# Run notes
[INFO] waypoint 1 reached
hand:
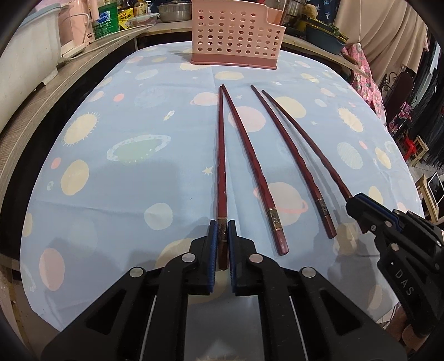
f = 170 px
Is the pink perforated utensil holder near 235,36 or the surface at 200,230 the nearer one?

the surface at 200,230

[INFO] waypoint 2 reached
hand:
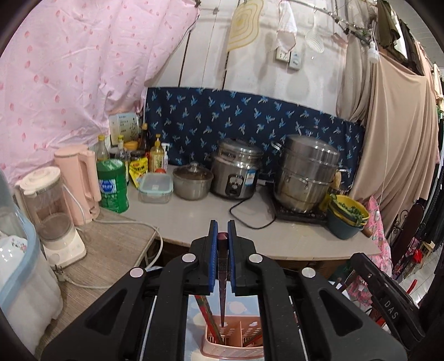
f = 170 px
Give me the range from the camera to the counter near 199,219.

~645 millimetres

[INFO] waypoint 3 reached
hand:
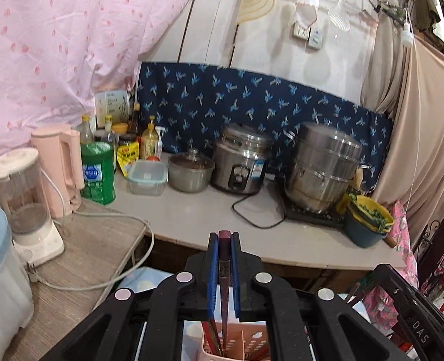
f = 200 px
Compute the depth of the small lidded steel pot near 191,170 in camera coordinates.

~731 millimetres

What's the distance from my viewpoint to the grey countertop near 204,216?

~664 millimetres

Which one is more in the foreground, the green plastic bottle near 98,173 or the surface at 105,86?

the green plastic bottle near 98,173

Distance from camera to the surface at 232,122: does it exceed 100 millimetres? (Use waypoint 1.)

yep

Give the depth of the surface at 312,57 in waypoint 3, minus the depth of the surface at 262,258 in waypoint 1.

807 millimetres

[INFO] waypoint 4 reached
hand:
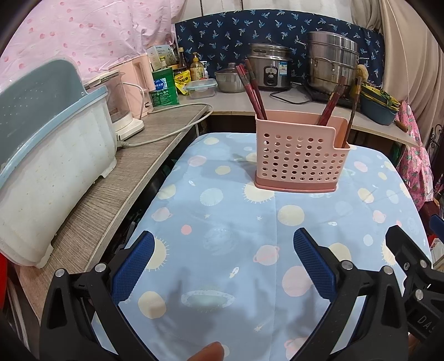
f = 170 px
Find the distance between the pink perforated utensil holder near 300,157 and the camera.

~278 millimetres

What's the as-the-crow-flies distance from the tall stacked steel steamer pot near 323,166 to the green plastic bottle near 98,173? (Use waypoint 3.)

~740 millimetres

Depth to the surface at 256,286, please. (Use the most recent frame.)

~204 millimetres

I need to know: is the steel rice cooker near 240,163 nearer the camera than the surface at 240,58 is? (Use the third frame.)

yep

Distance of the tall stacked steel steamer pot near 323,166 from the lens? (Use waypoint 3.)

~649 millimetres

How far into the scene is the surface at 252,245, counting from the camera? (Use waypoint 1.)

~93 millimetres

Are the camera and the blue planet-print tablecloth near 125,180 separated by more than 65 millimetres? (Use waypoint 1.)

yep

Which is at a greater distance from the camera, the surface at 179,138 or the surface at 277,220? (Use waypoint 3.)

the surface at 179,138

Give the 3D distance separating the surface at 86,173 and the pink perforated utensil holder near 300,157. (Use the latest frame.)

~399 millimetres

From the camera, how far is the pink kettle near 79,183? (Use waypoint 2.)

~374 millimetres

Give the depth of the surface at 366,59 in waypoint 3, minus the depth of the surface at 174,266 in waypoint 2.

757 millimetres

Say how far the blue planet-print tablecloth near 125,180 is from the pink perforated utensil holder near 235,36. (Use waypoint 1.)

~309 millimetres

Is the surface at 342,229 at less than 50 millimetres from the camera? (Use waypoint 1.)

nope

